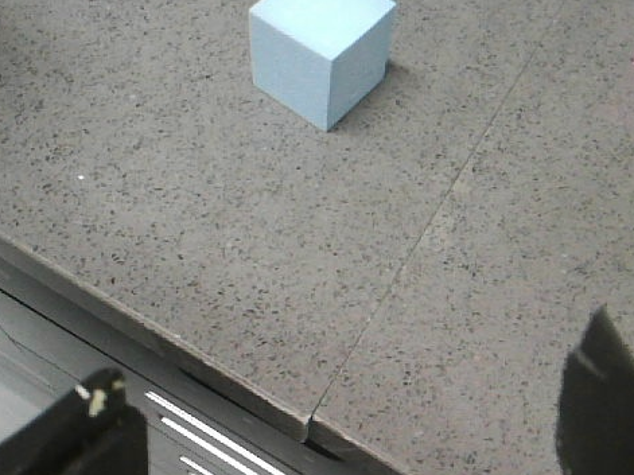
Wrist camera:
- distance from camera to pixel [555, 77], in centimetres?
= 43.4
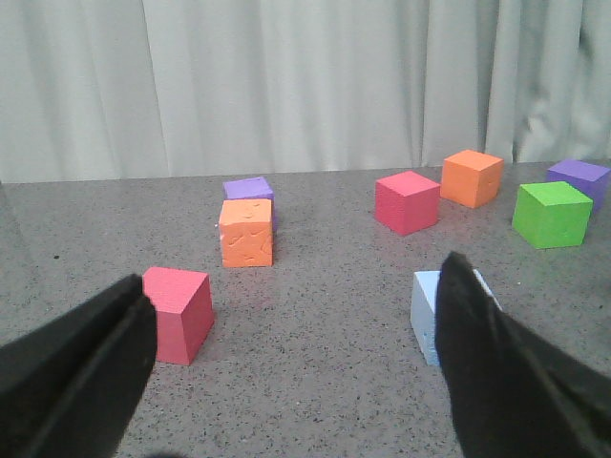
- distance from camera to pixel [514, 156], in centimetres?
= 84.6
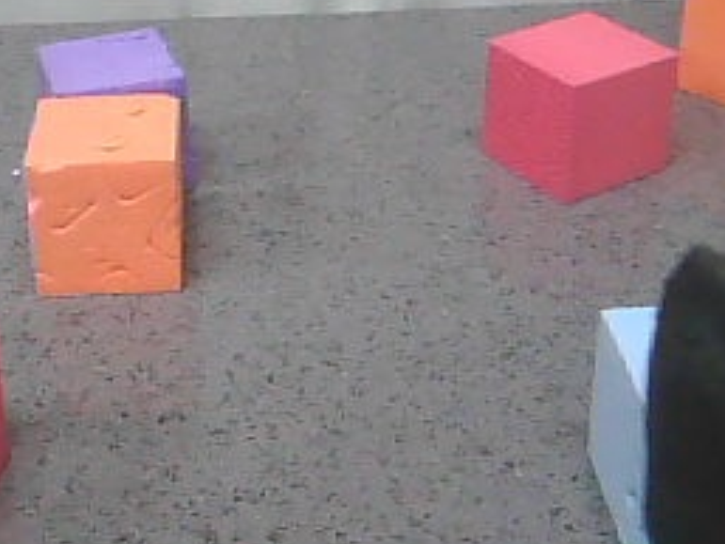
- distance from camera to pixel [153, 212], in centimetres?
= 55.1
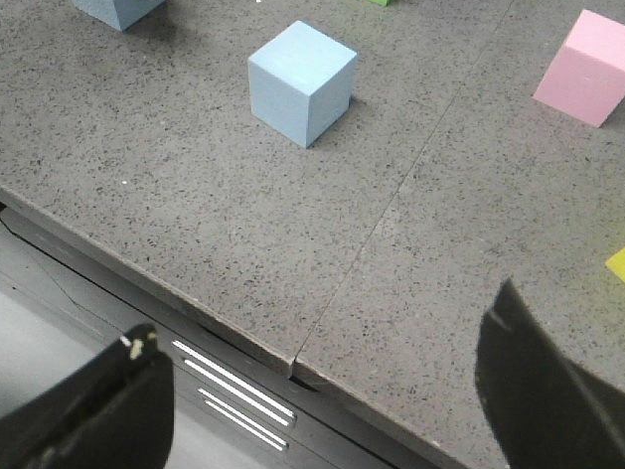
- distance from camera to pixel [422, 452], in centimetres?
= 31.2
